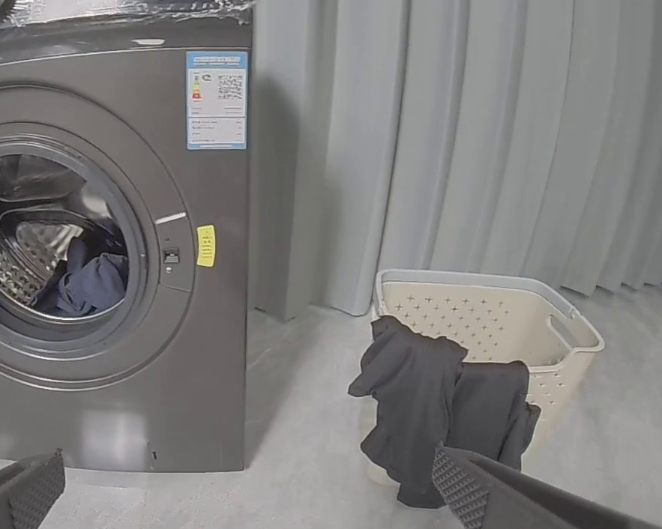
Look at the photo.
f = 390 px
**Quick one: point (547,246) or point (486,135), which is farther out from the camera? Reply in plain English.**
I think point (547,246).

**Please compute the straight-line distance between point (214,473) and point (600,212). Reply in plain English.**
About 158.5 centimetres, straight-line.

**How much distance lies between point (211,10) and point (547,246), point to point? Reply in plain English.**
Just about 143.3 centimetres.

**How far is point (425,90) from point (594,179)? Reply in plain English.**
Just about 82.6 centimetres.

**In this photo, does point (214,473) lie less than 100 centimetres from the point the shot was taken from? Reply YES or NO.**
YES

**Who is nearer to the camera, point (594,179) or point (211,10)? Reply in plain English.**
point (211,10)

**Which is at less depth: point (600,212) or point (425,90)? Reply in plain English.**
It looks like point (425,90) is nearer.

